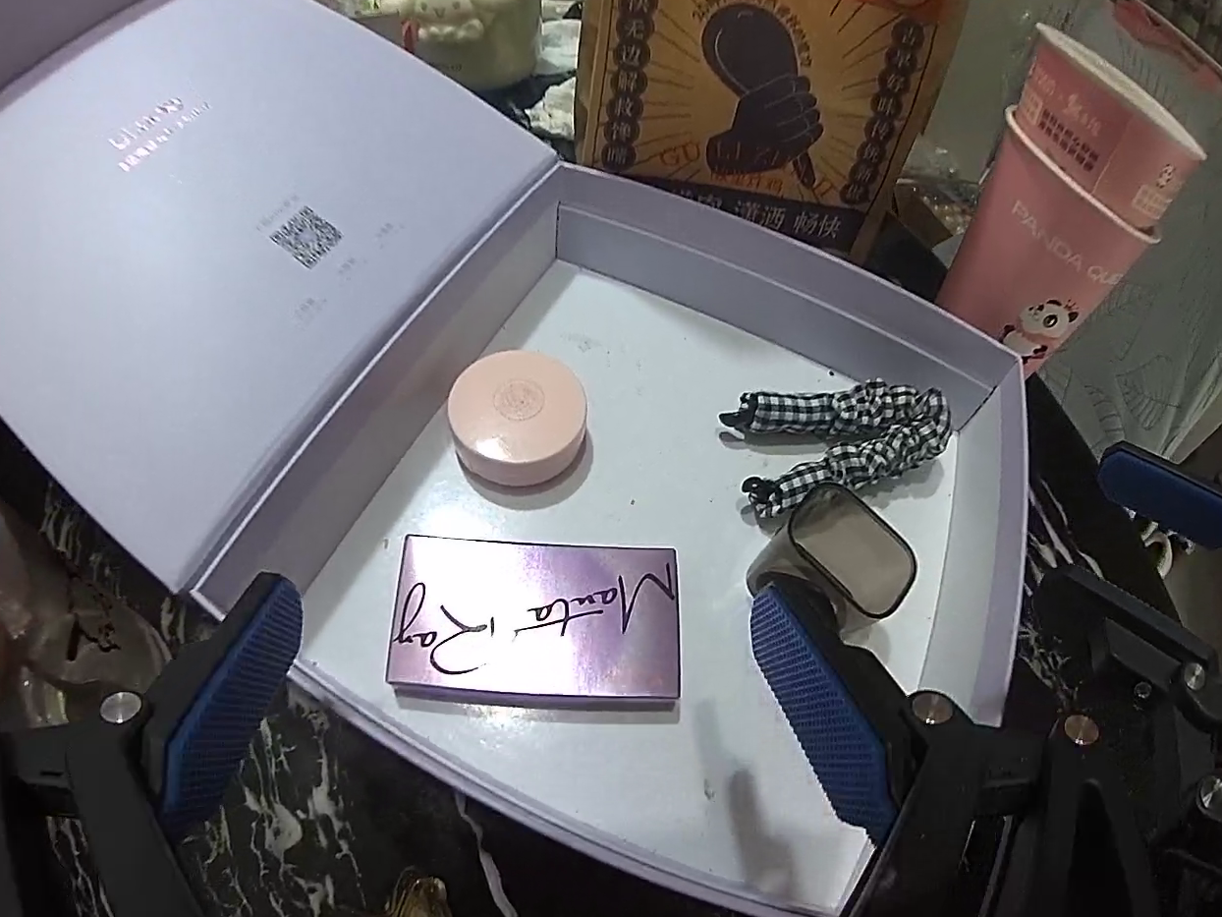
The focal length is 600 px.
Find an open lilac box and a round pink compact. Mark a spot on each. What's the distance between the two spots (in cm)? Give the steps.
Open lilac box: pixel (1000, 534), depth ≈ 16.0 cm
Round pink compact: pixel (519, 429), depth ≈ 21.0 cm
Difference in the image plane ≈ 17.3 cm
Depth difference = 21.0 - 16.0 = 5.0 cm
Straight-line distance = sqrt(difference in the image plane^2 + depth difference^2) = sqrt(17.3^2 + 5.0^2) = 18.0 cm
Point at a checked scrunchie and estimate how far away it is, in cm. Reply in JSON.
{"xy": [874, 459], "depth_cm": 20.1}
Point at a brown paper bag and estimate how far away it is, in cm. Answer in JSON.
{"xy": [769, 23], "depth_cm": 18.5}
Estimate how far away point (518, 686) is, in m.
0.165
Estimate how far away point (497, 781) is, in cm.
16.0
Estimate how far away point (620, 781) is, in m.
0.162
